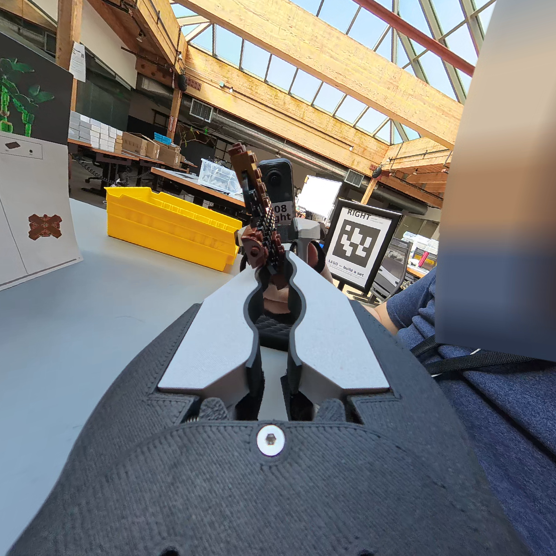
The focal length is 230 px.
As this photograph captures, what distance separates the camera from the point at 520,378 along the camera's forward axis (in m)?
0.193

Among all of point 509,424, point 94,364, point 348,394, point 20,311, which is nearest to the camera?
point 348,394

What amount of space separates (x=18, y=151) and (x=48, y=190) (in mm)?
55

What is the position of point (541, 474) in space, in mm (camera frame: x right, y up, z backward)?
(173, -129, -153)

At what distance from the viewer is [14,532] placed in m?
0.128

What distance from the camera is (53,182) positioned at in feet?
1.090

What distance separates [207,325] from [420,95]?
5414 millimetres

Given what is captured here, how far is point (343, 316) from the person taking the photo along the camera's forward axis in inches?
3.46

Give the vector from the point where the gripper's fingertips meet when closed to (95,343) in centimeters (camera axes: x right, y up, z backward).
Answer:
(-20.0, -8.6, -10.5)

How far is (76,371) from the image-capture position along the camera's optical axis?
22.1cm

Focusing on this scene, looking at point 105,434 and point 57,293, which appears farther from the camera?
point 57,293

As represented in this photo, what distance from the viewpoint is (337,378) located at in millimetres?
66

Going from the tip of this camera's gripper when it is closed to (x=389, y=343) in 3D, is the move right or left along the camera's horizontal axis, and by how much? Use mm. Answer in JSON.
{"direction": "right", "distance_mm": 37}

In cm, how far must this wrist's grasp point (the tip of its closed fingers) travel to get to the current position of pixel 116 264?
39.9

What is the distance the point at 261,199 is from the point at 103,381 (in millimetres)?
233

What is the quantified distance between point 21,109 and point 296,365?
0.432 m

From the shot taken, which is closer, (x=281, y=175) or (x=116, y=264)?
(x=281, y=175)

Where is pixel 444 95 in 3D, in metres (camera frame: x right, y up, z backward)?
(2.793, 3.051, -3.910)

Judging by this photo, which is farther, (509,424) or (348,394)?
(509,424)

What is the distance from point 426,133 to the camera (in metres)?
4.147

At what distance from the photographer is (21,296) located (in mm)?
279

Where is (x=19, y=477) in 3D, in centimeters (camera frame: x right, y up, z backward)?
(-16.3, -12.6, -14.7)

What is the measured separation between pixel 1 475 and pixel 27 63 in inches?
15.78

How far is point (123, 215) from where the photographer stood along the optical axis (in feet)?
1.643

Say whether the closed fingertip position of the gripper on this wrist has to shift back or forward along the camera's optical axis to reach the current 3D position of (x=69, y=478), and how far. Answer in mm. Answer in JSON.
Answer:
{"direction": "back", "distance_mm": 104}

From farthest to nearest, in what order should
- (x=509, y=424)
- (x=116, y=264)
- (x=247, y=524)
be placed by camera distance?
(x=116, y=264) → (x=509, y=424) → (x=247, y=524)

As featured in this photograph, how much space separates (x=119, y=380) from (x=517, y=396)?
0.267 m
